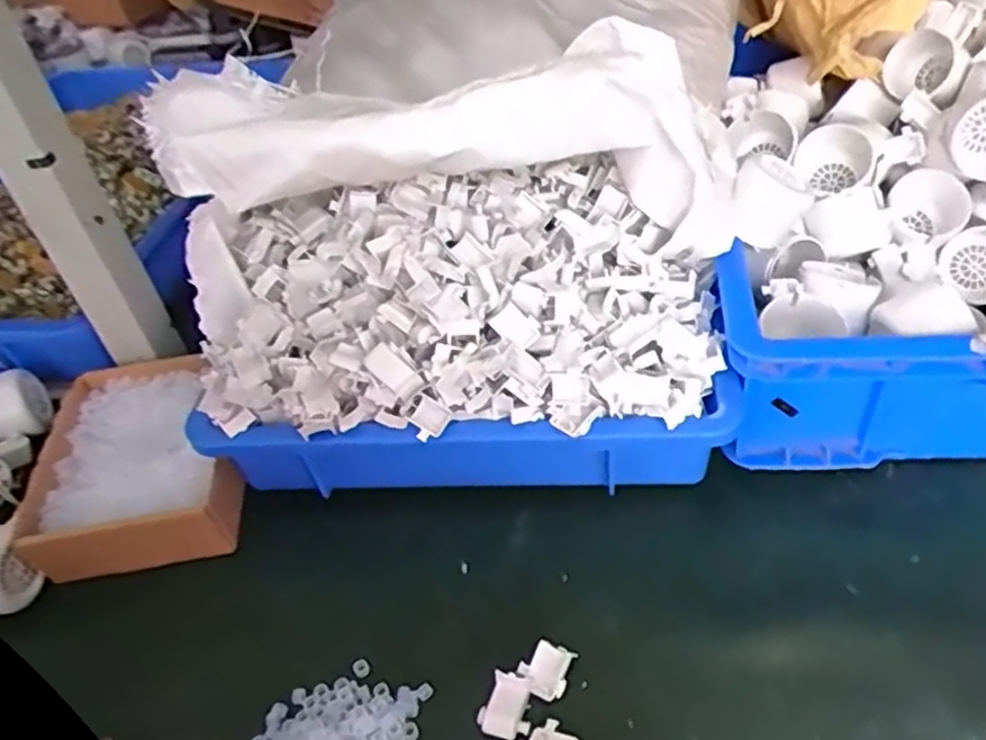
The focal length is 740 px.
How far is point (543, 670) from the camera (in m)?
0.436
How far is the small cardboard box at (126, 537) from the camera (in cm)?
56.8
